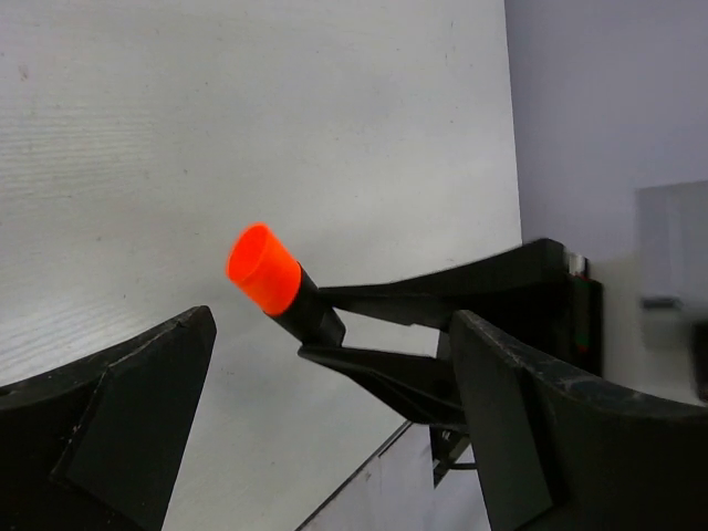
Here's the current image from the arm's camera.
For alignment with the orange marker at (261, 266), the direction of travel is left.
